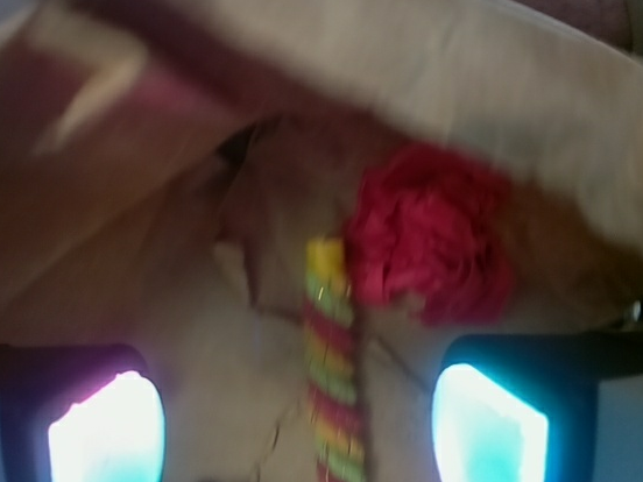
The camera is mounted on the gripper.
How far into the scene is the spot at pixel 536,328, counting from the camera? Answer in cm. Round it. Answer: 15 centimetres
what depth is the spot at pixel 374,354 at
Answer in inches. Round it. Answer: 6 inches
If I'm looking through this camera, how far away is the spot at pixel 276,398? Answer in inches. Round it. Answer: 6 inches
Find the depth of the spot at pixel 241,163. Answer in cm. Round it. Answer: 16 centimetres
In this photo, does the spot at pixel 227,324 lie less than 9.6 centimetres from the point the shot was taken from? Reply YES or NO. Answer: NO
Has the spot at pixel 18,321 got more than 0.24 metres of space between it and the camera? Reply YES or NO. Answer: NO
